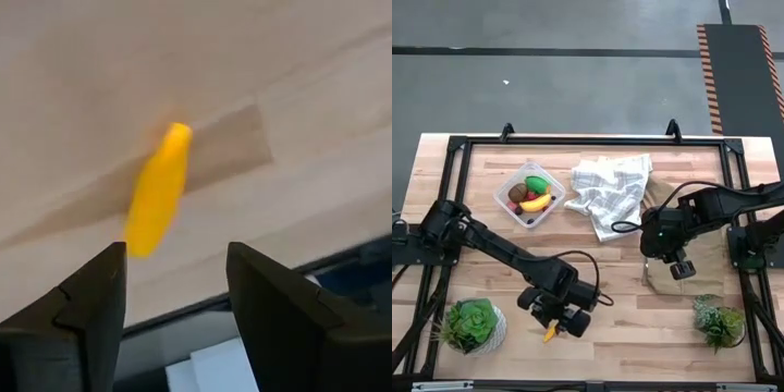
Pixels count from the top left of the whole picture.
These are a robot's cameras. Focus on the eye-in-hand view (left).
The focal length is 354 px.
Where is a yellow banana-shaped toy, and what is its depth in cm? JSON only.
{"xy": [159, 193], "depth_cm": 12.4}
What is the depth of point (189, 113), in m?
0.12
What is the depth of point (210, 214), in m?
0.16
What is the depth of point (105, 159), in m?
0.12
